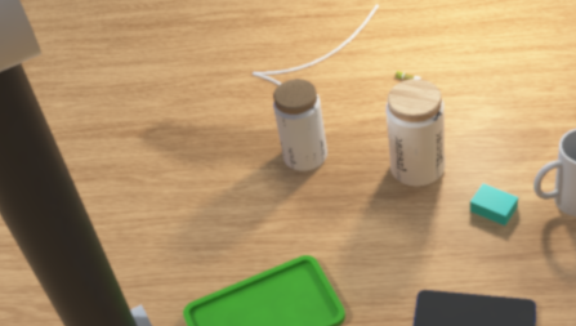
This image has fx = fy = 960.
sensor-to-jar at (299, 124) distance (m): 1.4
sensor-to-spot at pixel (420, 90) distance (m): 1.3
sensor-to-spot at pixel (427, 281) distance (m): 1.3
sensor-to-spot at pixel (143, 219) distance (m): 1.4
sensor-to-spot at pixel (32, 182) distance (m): 0.8
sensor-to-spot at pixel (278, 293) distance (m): 1.3
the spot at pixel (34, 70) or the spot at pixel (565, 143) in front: spot at pixel (565, 143)
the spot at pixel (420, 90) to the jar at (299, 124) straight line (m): 0.2
